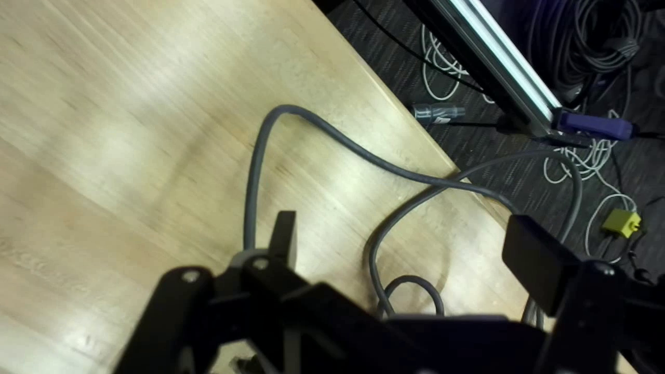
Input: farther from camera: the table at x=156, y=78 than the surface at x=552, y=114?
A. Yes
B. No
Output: B.
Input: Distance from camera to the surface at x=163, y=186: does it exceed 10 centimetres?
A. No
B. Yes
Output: B.
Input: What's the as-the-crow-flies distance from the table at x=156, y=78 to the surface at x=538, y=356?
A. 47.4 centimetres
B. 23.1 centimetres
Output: B.
